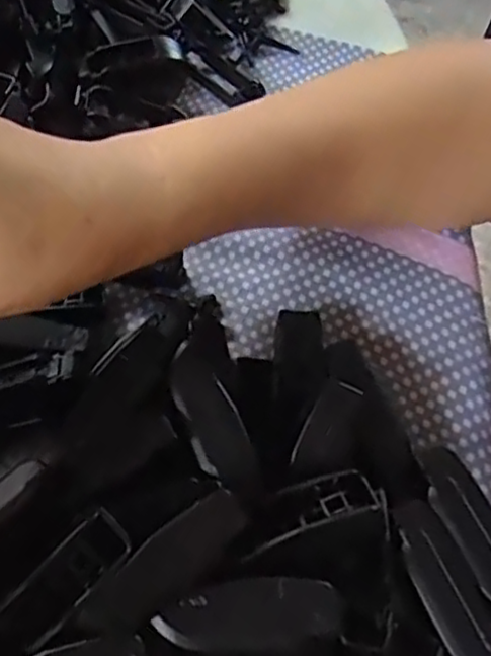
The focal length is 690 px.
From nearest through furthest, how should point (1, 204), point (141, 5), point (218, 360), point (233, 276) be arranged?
point (1, 204)
point (218, 360)
point (233, 276)
point (141, 5)

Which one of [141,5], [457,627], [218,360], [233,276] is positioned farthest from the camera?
[141,5]

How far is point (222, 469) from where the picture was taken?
232mm

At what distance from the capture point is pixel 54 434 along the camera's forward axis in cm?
23.2

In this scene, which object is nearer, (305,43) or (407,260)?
(407,260)

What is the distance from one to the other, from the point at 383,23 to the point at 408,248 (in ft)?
0.488

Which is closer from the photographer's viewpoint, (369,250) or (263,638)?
(263,638)

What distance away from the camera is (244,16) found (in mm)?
362

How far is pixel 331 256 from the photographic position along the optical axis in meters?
0.306

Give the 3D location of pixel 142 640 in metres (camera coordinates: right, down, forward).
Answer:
(-0.030, 0.085, 0.207)

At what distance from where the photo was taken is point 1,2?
1.000ft

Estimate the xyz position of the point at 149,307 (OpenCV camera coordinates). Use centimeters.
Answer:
(-4.1, -0.9, 28.9)

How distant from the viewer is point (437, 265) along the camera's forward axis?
308mm

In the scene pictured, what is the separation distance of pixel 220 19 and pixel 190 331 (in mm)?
185

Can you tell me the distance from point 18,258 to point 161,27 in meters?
0.202

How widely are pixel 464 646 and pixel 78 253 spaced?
0.162m

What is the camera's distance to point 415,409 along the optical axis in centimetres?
28.1

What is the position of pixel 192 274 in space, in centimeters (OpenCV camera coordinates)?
(-2.3, -2.4, 29.8)

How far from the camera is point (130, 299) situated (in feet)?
0.950

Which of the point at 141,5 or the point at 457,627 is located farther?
the point at 141,5

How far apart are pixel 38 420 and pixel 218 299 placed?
0.301 feet

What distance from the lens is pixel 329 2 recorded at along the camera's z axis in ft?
1.272

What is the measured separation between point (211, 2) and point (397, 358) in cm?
21.2
